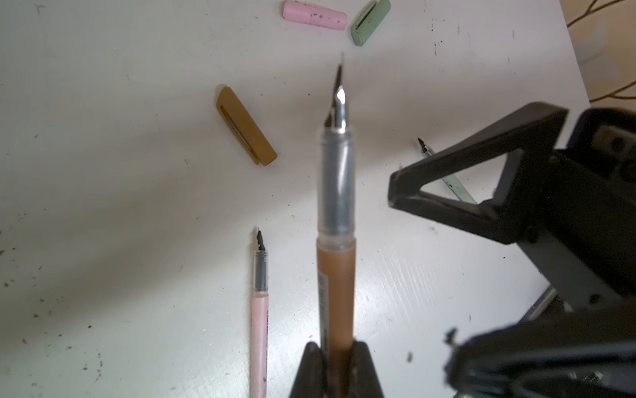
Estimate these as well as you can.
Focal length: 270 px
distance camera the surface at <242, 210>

20cm

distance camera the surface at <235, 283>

20cm

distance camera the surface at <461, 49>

32cm

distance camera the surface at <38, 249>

16cm

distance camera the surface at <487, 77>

33cm

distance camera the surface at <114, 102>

18cm

